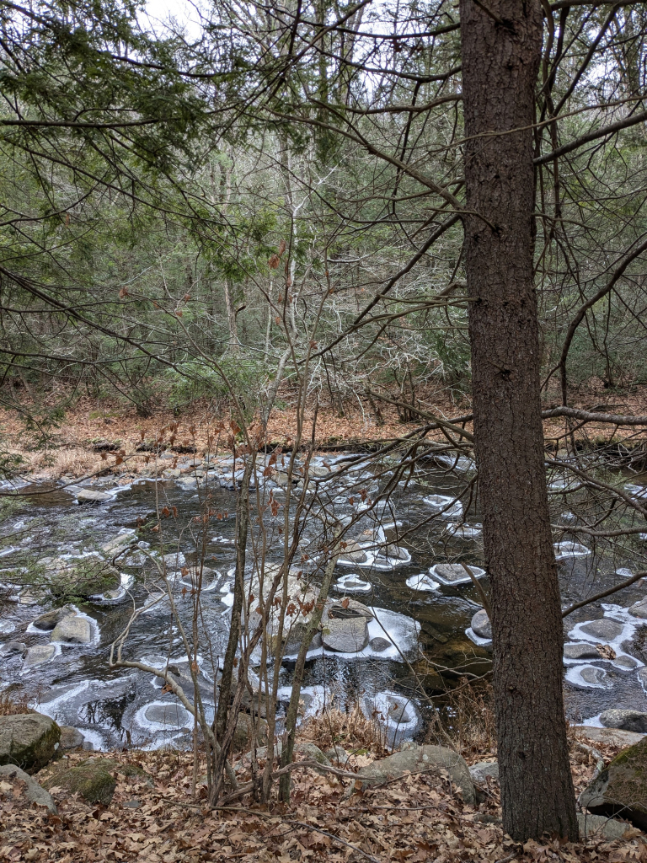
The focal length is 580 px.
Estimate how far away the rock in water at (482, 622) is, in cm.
744.1
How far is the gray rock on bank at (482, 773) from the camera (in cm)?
462.1
